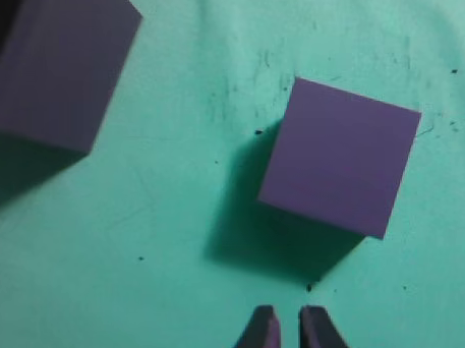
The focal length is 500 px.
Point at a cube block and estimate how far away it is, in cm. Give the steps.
Pixel: (341, 157)
Edges: (319, 220), (359, 95)
Size in pixels = √((359 - 319)² + (220 - 95)²) = 131 px
Physical size ≈ 5.6 cm
Depth = focal length × physical size / size in pixels = 500 × 5.6 / 131 = 21.4 cm
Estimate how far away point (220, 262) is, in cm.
26.0
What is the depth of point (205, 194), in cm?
26.2
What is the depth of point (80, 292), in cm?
26.4
